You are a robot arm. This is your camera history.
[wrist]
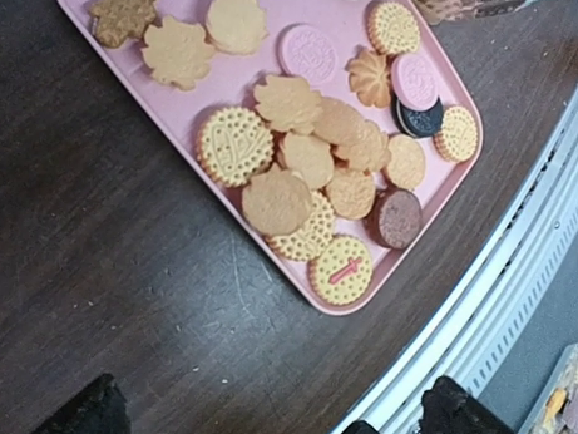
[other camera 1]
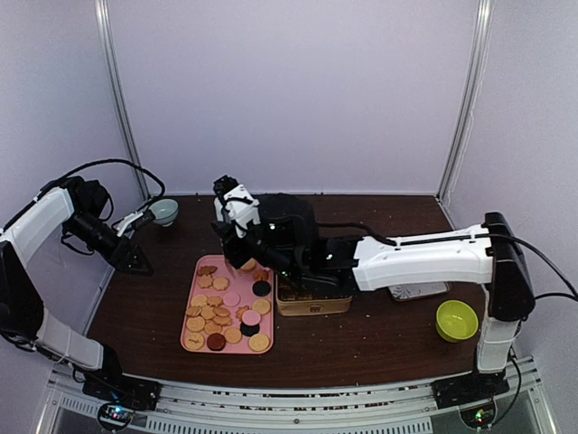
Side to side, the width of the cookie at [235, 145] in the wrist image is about 4.5 cm.
